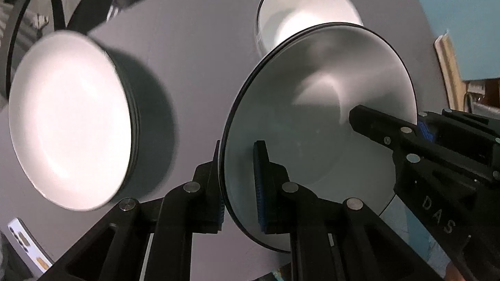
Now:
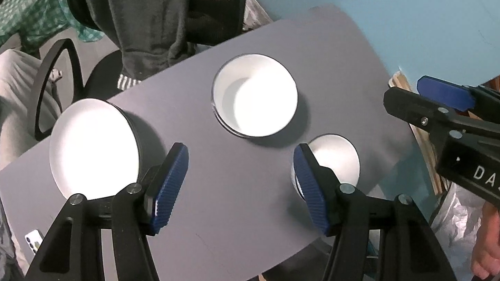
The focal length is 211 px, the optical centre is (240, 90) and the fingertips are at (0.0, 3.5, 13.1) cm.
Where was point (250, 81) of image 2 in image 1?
[297, 16]
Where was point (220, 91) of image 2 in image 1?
[262, 23]
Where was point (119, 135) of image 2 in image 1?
[99, 80]
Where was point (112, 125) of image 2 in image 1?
[89, 68]
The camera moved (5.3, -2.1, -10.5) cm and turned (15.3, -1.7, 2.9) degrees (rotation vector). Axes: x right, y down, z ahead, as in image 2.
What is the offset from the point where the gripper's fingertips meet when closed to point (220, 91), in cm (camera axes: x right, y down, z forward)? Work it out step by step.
Same point in image 1: (262, 23)
Lens distortion: small
Without the rotation = (262, 23) rotated by (-15.3, 1.7, -2.9) degrees = (265, 80)
Parallax in x = 265 − 220 = 45 px
Pixels from centre = 265 − 240 = 25 px
Depth = (focal length × move right − pixels from centre × move ahead) ÷ parallax = (211 × 5.3 − 25 × (-10.5)) ÷ 45 = (1118.3 − (-262.5)) ÷ 45 = 1380.8 ÷ 45 = 30.7 cm
Right of the camera = (x − centre x) × depth ÷ focal length = (220 − 240) × 30.7 ÷ 211 = -2.9 cm
Down from the camera = (y − centre y) × depth ÷ focal length = (91 − 90) × 30.7 ÷ 211 = 0.1 cm
Offset = (right, down, depth) − fingertips = (-2.9, 0.1, 30.7) − (0.0, 3.5, 13.1) = (-2.9, -3.4, 17.6) cm
Between the fingers? no
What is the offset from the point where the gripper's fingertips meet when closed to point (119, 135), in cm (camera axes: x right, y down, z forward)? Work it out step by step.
Same point in image 1: (99, 80)
Lens distortion: too large to triangulate
Depth by eye ≈ 27.8 cm
Right of the camera ≈ -18.3 cm
Down from the camera ≈ 6.8 cm
Offset = (right, down, depth) − fingertips = (-18.3, 6.8, 27.8) − (0.0, 3.5, 13.1) = (-18.3, 3.3, 14.7) cm
Between the fingers? no
